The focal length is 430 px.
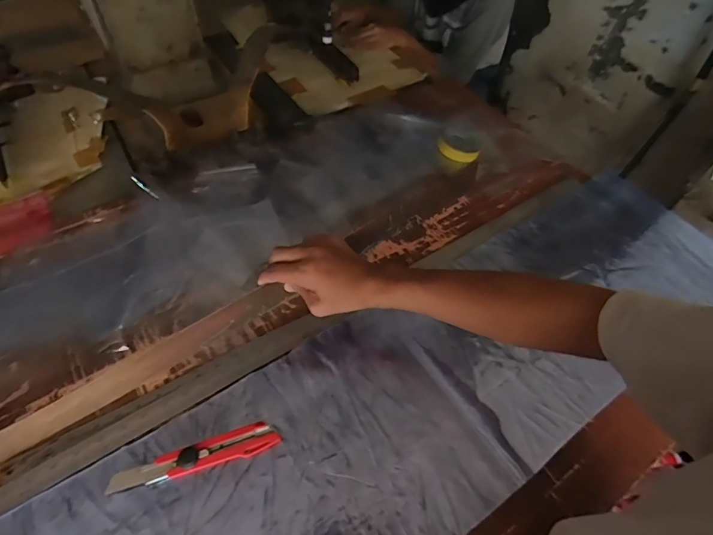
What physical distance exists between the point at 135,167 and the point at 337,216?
0.418 metres

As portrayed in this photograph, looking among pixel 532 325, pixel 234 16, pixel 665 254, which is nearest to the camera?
pixel 532 325

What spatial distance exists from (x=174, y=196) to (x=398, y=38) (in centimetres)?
77.7

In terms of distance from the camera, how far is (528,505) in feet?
1.645

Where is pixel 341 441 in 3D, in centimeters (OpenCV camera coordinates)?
(-1.8, 21.0, 51.5)

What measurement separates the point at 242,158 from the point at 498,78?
102.9 centimetres

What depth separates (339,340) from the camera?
0.584m

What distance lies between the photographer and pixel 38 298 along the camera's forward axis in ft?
1.969

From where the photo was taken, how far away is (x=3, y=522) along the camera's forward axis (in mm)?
454

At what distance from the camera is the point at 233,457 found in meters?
0.491

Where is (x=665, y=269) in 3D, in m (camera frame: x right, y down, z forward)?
(0.529, 0.004, 0.730)

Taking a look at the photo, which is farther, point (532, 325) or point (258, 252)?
point (258, 252)

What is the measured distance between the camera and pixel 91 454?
48.9 centimetres

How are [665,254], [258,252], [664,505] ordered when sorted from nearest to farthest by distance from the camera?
[664,505]
[258,252]
[665,254]

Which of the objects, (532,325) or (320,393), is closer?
(532,325)

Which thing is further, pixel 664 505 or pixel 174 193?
pixel 174 193

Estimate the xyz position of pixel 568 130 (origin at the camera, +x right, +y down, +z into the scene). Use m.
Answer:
(0.709, -0.457, 1.426)

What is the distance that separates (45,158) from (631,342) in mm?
991

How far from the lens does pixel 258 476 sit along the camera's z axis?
0.491 metres

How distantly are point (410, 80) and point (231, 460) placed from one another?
0.937 m

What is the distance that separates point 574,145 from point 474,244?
98.5 centimetres

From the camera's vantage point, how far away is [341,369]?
567 millimetres

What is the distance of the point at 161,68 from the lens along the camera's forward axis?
936 millimetres
